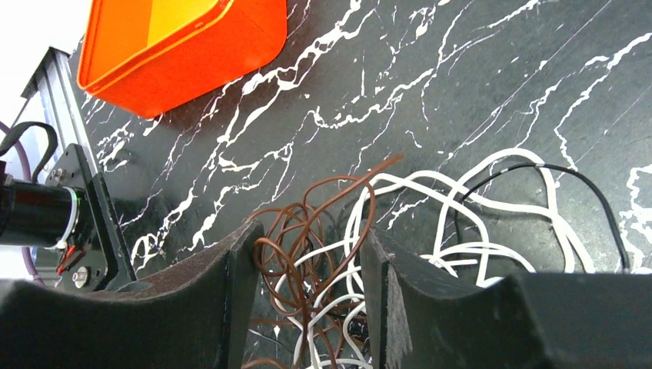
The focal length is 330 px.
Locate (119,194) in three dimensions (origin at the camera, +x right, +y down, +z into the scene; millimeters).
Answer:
(-202, 6, 323)

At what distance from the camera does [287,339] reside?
19.3 cm

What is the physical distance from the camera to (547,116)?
151 mm

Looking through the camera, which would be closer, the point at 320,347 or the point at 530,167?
the point at 530,167

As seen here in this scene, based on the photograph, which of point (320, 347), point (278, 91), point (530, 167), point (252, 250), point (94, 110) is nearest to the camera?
point (252, 250)

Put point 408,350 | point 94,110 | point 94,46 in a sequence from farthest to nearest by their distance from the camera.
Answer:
point 94,110, point 94,46, point 408,350

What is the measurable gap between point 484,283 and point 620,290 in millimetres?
127

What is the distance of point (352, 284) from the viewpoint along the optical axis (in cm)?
17.9

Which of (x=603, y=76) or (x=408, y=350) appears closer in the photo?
(x=408, y=350)

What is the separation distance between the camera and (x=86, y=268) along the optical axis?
310 mm

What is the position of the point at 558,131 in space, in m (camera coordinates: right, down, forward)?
(0.104, -0.025, 0.148)

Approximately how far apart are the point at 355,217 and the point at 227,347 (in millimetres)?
108

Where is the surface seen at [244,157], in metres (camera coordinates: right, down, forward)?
(-0.061, -0.022, 0.246)

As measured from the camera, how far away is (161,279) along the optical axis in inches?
3.19

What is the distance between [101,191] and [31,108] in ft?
0.985

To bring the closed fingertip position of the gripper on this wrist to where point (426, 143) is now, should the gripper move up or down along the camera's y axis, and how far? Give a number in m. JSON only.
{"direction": "up", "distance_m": 0.041}

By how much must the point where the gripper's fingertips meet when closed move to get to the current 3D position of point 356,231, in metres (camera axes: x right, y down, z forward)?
(0.024, 0.006, 0.036)

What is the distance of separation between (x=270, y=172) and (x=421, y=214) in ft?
0.354

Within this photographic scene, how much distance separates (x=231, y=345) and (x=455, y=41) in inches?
7.15

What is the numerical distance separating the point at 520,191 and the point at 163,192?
0.267m

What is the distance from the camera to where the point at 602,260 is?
0.427 ft

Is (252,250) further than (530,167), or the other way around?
(530,167)

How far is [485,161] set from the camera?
0.161m

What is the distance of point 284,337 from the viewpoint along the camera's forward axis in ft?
0.639

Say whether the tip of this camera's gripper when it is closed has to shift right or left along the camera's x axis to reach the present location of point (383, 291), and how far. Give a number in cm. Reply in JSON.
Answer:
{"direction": "right", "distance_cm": 2.3}

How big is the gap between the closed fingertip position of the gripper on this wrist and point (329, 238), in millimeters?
48

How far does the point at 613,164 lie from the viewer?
0.444 feet
